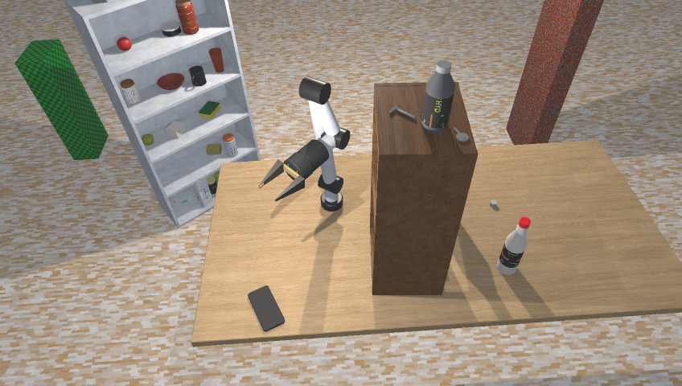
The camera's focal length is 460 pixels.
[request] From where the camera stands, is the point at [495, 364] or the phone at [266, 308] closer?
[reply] phone at [266, 308]
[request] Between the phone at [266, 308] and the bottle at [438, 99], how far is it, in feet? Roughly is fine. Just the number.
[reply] 3
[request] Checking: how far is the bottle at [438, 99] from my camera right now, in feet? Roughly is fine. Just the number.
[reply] 3
